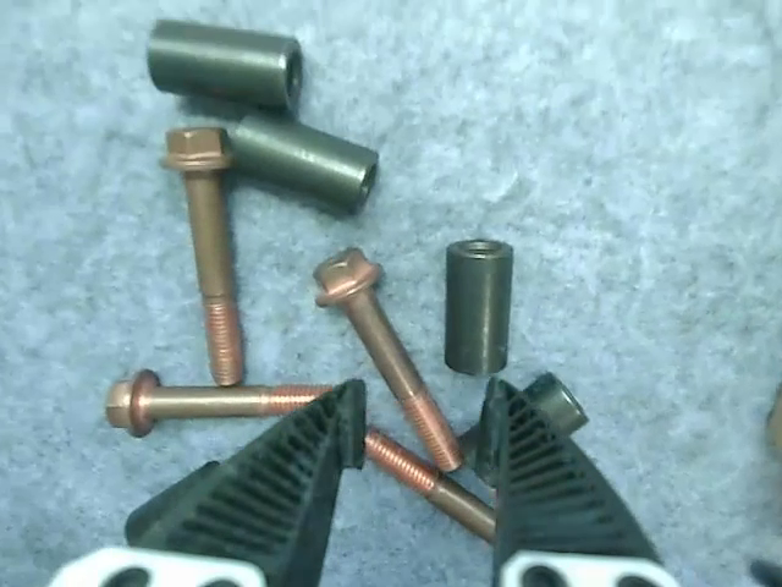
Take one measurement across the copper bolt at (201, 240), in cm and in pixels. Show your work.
True size ~ 6.2 cm
Edges: (194, 129), (208, 346)
Apparent size = sqrt((208 - 194)**2 + (346 - 129)**2) = 217 px
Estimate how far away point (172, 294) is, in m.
0.167
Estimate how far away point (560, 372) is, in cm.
16.3
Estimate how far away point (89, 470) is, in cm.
18.9
